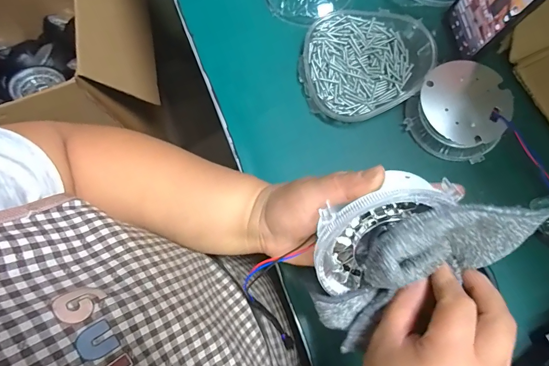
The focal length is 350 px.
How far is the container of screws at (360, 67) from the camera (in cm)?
41.4
